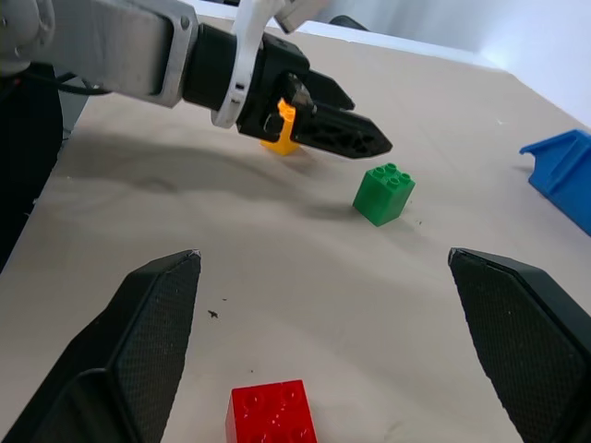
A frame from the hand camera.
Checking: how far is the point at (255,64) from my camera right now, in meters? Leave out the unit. 0.23
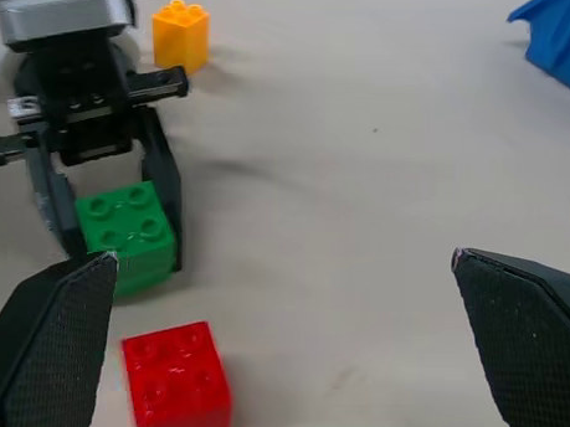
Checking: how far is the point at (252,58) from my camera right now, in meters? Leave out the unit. 0.37
